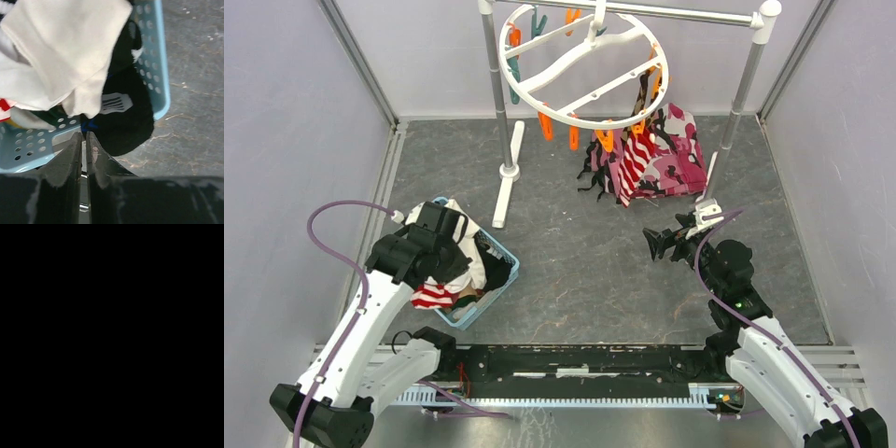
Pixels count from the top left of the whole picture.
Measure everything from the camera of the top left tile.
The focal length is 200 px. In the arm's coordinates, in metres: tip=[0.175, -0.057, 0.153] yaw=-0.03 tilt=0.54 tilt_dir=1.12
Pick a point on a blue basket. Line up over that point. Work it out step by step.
Blue basket: at (154, 54)
Spot straight below the gripper: (68, 105)
Error right in the image ≈ 0.095 m
Error up in the image ≈ 0.047 m
Image right, in the arm's axes = (cos(yaw), sin(yaw)) = (cos(-0.03), sin(-0.03)) = (1.000, -0.030)
Image up, in the arm's axes = (-sin(yaw), cos(yaw)) = (0.030, 1.000)
Move = error right × image right + error up × image up = 0.095 × (1.000, -0.030) + 0.047 × (0.030, 1.000) = (0.096, 0.044) m
Goal = tip + move = (0.175, -0.057) + (0.096, 0.044) = (0.271, -0.013) m
Length of the move = √(0.096² + 0.044²) = 0.106 m
Lined up before moving (within 0.02 m)? 0.106 ≥ 0.02, so no
